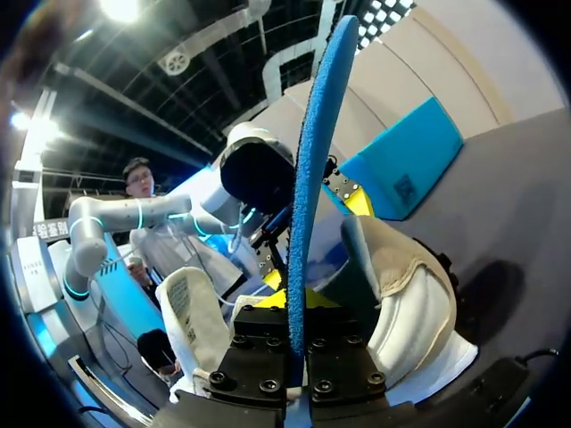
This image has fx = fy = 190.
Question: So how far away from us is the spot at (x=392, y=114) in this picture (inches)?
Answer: 68.7

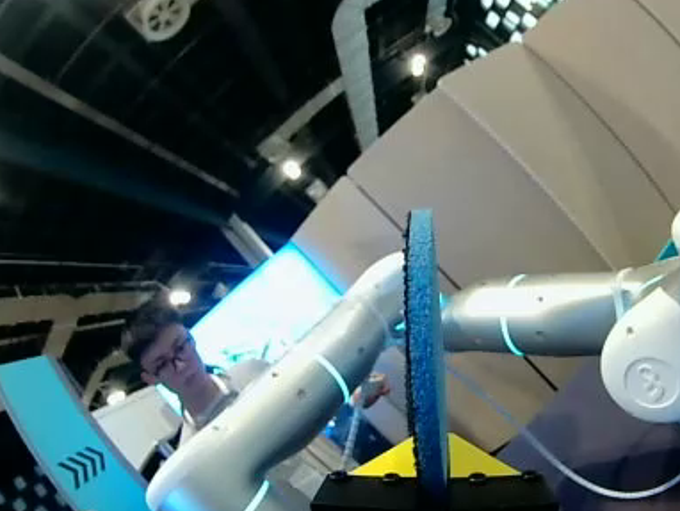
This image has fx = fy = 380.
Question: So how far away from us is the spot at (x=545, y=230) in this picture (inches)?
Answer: 66.3

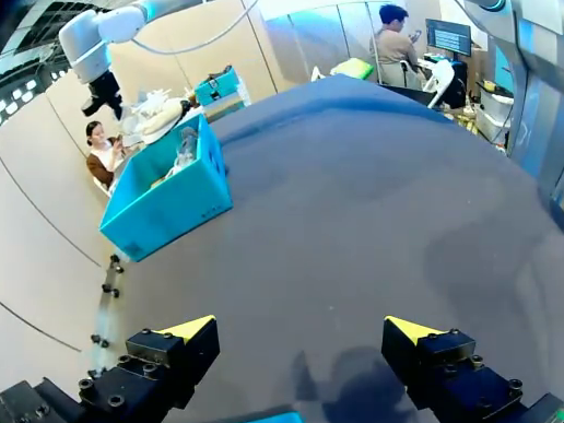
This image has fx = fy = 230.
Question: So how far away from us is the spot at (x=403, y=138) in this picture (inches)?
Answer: 19.3

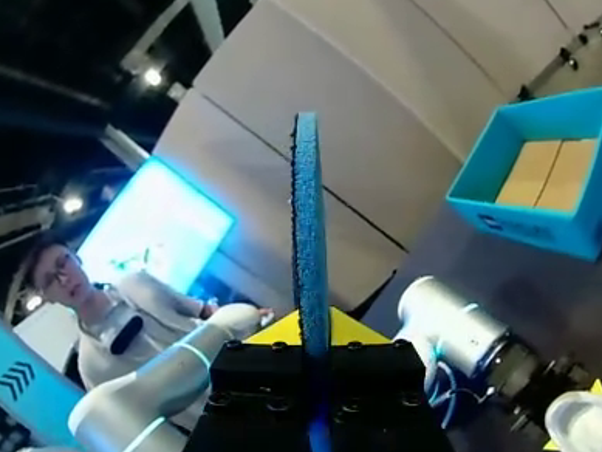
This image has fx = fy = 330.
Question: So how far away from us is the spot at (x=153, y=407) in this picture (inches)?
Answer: 14.4

